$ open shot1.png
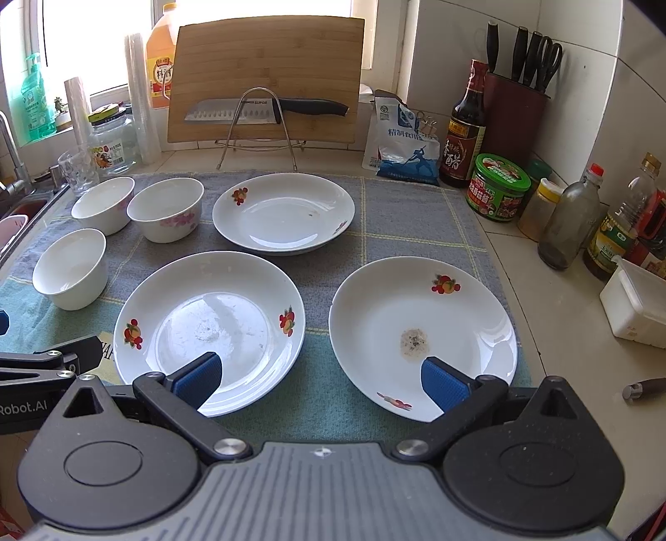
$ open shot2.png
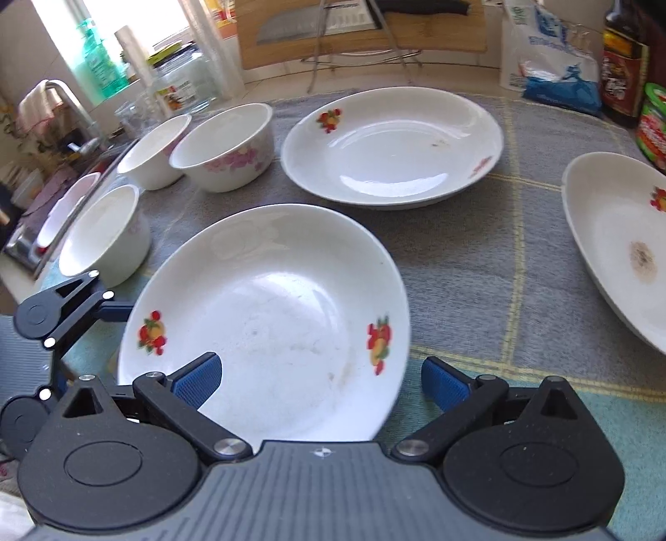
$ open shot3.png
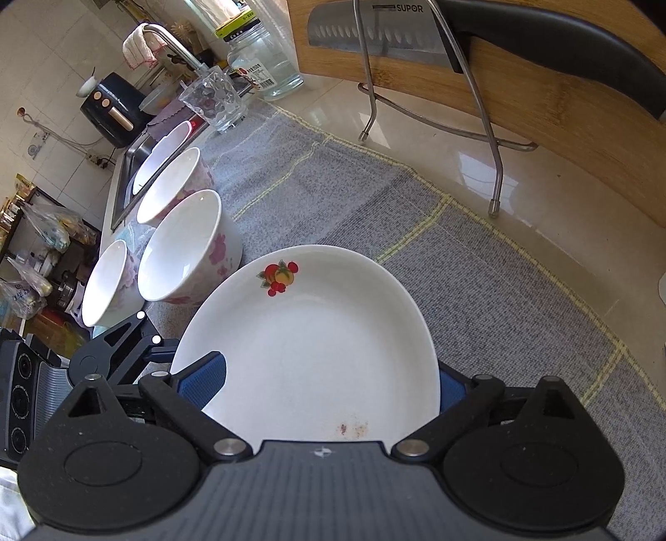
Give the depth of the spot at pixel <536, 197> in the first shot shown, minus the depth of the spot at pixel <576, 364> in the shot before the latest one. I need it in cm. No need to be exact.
27 cm

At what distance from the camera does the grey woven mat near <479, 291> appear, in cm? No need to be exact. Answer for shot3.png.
16 cm

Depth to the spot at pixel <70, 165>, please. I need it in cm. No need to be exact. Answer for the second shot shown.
77 cm

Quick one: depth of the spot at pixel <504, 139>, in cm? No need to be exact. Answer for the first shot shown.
45 cm

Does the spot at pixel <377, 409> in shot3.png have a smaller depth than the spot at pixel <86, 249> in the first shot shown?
Yep

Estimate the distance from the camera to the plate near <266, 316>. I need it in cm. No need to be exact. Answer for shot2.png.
19 cm

